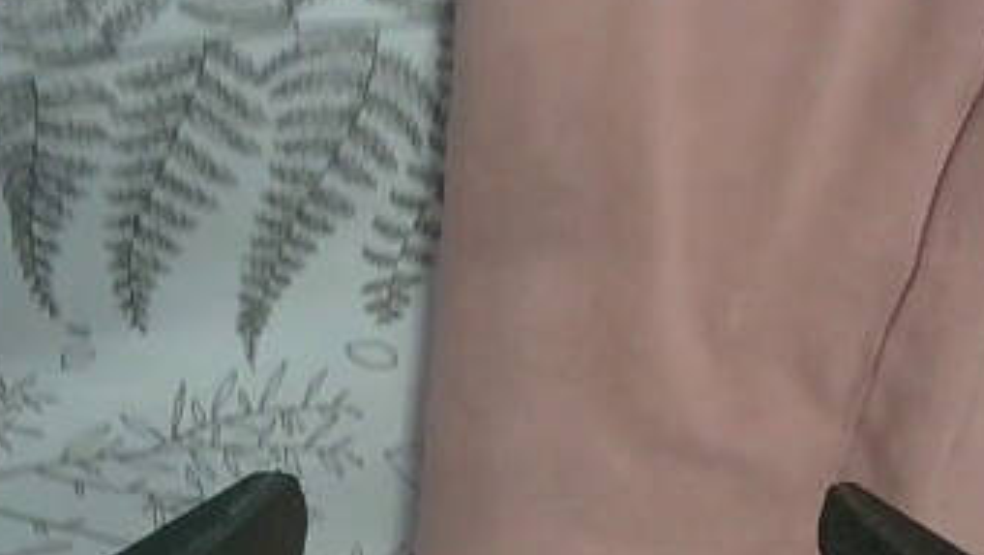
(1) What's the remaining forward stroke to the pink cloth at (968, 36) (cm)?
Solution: Estimated 9.4 cm.
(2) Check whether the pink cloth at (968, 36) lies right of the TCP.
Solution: yes
